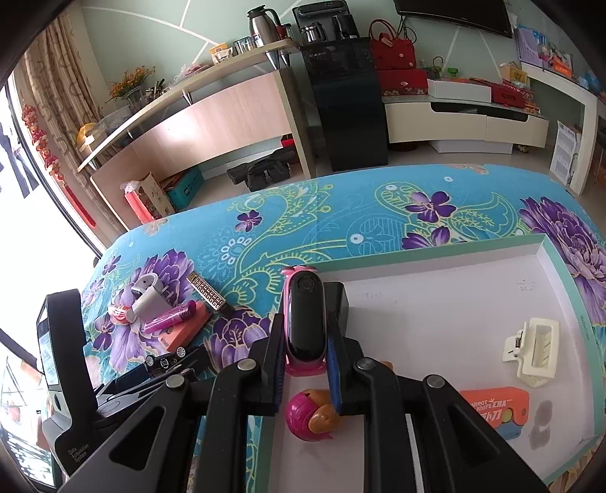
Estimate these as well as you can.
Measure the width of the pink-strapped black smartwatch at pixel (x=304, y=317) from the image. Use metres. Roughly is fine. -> 0.02 m
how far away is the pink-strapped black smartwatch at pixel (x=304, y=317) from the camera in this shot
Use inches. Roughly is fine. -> 4 in
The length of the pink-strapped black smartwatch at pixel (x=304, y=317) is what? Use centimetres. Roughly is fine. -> 5 cm
